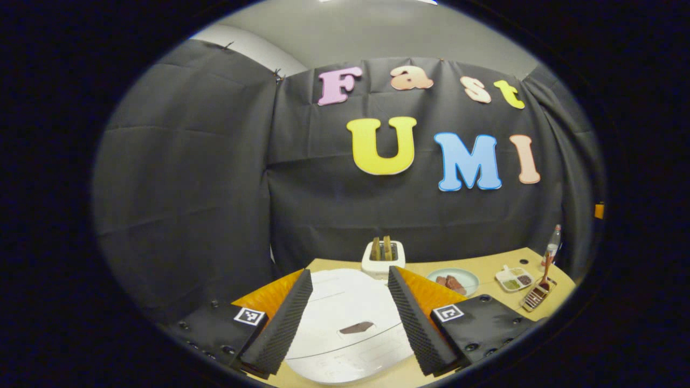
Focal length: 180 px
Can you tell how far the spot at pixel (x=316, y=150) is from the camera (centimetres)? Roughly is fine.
93 centimetres
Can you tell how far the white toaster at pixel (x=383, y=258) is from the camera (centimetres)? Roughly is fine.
53 centimetres
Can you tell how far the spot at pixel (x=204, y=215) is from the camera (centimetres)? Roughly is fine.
61 centimetres
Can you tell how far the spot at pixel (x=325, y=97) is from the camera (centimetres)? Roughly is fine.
93 centimetres
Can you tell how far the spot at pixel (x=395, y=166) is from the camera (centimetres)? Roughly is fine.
79 centimetres
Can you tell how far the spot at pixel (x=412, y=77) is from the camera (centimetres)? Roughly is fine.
73 centimetres
